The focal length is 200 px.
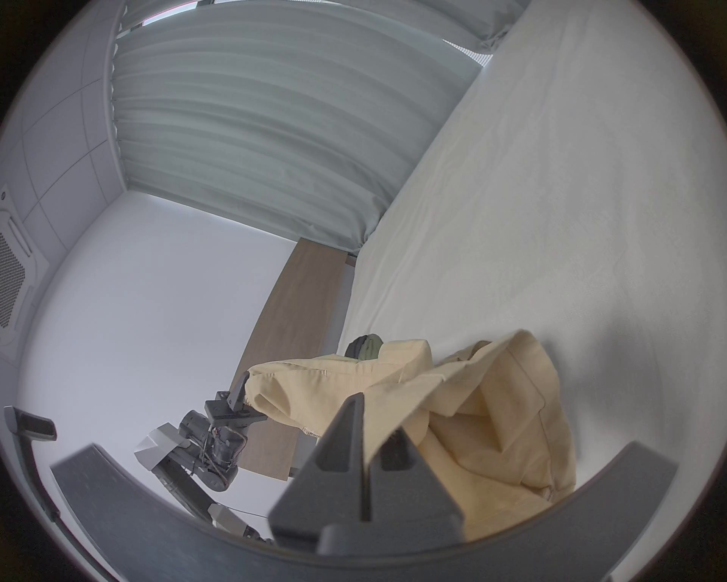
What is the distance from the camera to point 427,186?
0.661m

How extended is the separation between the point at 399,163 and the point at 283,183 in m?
0.733

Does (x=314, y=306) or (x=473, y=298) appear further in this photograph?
(x=314, y=306)

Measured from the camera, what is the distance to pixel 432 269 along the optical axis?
0.453 m

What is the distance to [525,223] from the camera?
23.0 centimetres

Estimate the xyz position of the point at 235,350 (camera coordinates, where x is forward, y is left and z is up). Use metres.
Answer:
(0.966, 0.723, -0.336)

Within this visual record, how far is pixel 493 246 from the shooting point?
286mm

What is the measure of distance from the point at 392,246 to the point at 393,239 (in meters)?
0.049

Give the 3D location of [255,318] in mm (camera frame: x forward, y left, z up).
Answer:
(1103, 657, -166)

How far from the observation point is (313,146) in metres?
0.930

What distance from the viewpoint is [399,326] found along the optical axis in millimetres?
516

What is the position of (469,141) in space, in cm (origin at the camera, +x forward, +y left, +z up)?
(45.3, -32.0, 45.1)

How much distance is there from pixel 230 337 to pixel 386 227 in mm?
1090

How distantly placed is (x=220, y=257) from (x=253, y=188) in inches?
21.28

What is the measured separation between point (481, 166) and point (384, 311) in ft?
1.644

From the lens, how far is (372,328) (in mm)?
690

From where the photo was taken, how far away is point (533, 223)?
0.217 metres

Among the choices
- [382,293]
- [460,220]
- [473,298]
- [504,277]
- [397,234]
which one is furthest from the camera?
[397,234]

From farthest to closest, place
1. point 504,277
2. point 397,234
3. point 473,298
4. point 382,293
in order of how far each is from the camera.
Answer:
1. point 397,234
2. point 382,293
3. point 473,298
4. point 504,277

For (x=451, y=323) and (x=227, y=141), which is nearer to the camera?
(x=451, y=323)

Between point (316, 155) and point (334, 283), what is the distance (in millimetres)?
814

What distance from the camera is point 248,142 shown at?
88.7 centimetres

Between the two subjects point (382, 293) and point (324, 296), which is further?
point (324, 296)
